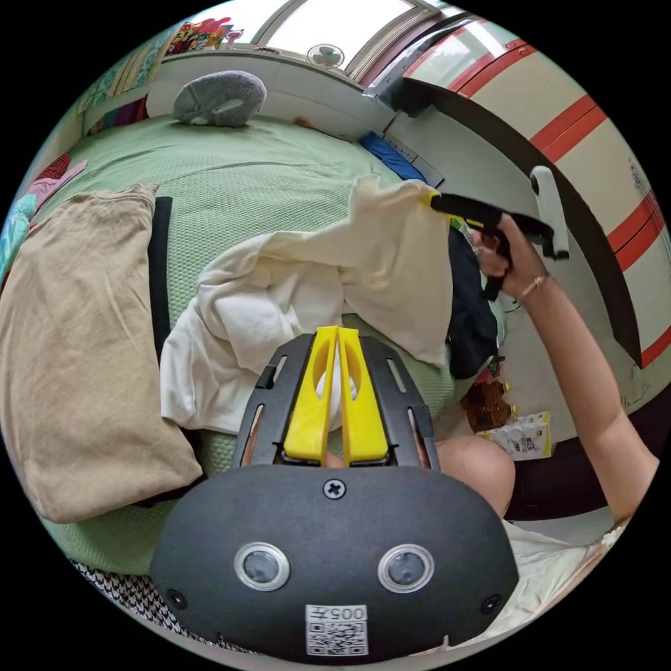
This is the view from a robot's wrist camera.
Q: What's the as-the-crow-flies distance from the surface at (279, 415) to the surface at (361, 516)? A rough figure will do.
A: 47mm
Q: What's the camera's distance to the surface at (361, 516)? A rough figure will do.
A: 40mm
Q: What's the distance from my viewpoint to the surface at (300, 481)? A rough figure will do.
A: 48mm
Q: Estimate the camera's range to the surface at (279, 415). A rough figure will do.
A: 72mm
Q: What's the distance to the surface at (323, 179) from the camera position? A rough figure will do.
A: 571mm
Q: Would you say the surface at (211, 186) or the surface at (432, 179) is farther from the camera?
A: the surface at (432, 179)
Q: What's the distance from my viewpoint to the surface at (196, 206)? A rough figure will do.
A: 295mm
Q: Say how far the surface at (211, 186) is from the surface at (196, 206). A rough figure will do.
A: 98mm
